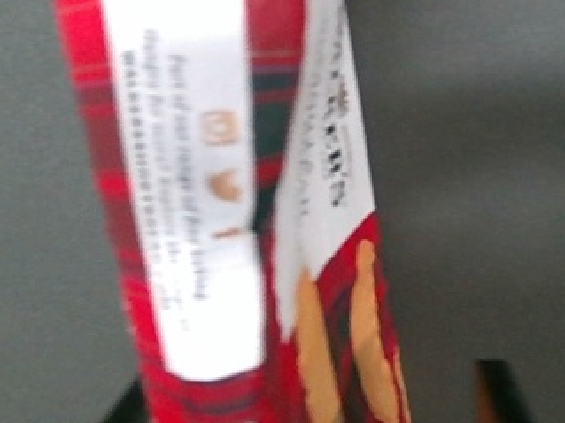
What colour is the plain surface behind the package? Dark grey
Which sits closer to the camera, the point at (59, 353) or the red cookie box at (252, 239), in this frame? The red cookie box at (252, 239)
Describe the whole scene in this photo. A package with a tartan pattern and white printed panels stands out against a plain, dark background. Pictures of golden finger-shaped biscuits appear on its lower part. The image is blurry, and dark shapes show at the bottom edges.
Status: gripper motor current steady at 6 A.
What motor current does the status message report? 6 A
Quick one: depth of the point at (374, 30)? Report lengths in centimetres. ~19.5 cm
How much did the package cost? I can't tell the package's price from this photo.
